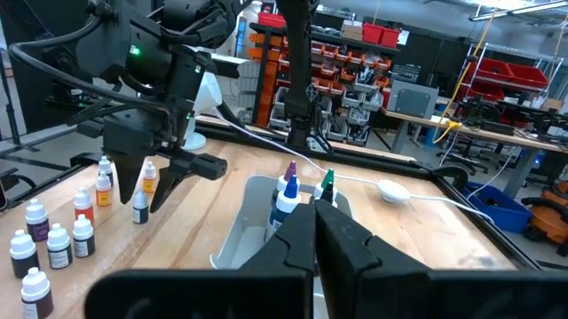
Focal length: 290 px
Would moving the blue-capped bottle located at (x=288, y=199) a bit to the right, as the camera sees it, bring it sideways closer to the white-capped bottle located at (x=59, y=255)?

no

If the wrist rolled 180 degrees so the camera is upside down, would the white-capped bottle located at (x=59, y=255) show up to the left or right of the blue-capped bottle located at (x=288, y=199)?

right

